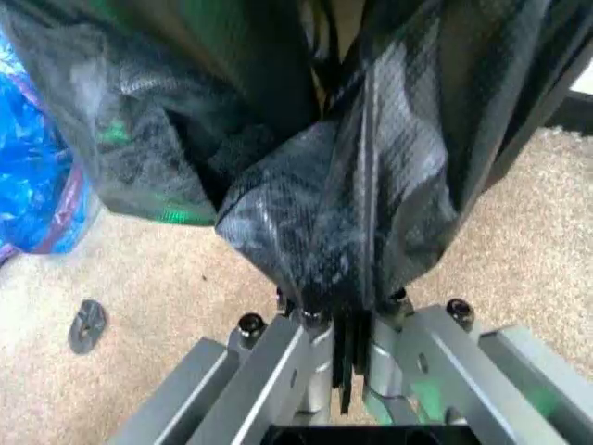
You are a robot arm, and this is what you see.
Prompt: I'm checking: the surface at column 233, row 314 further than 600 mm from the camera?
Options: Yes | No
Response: No

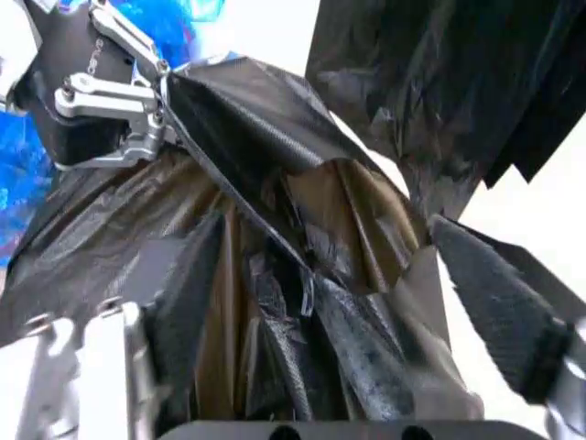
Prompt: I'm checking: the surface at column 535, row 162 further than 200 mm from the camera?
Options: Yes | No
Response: Yes

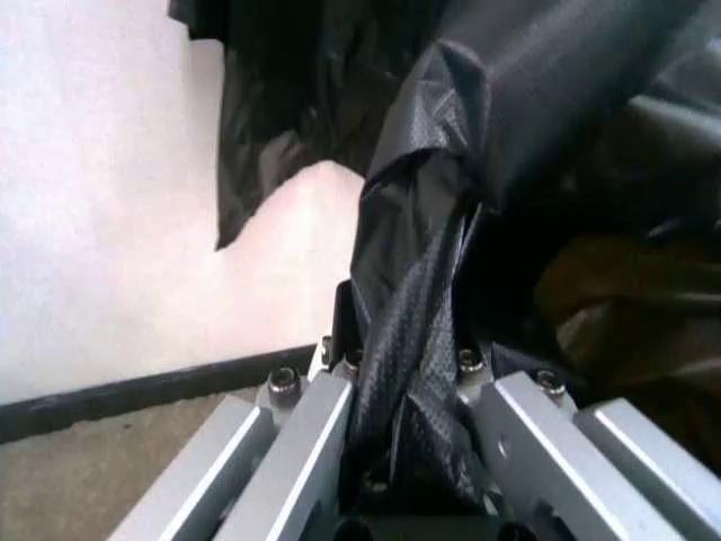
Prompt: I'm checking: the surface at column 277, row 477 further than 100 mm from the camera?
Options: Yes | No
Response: No

